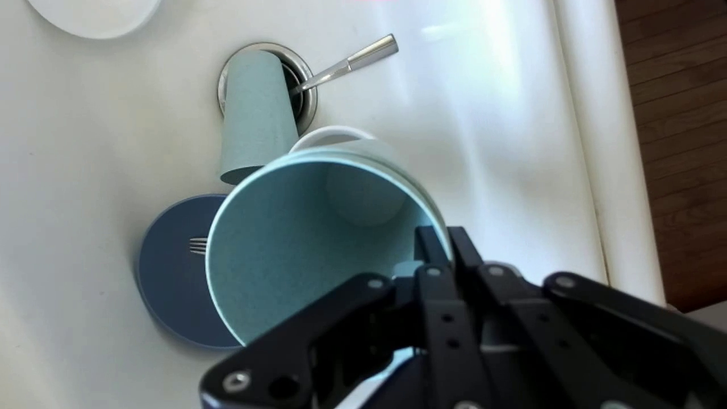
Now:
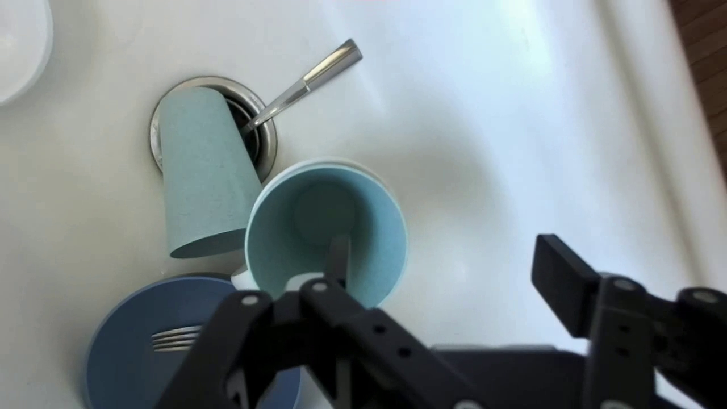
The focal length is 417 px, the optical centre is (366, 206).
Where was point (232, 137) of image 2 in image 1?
[282, 95]
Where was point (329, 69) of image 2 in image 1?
[369, 56]
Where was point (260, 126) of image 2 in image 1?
[305, 90]
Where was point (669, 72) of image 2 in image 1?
[605, 108]
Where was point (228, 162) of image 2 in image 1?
[275, 114]
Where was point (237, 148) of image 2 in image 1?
[284, 104]
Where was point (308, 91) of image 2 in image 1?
[349, 70]
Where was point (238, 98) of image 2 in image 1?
[292, 65]
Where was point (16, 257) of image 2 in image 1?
[105, 154]
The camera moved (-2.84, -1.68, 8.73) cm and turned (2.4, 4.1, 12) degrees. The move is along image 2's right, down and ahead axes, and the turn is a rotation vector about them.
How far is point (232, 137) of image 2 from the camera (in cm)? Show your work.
In image 1: (282, 95)
Lens distortion: small
With the camera's turn undone = (282, 95) rotated by (-2.4, -4.1, -12) degrees = (232, 135)
Shift in y = 135 - 137 = -2 px, too small to triangulate
Estimated depth ≈ 35.5 cm
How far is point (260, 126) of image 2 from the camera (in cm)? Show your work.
In image 1: (305, 90)
Lens distortion: small
With the camera's turn undone = (305, 90) rotated by (-2.4, -4.1, -12) degrees = (254, 125)
Shift in x = 254 - 260 = -6 px, too small to triangulate
Estimated depth ≈ 38.6 cm
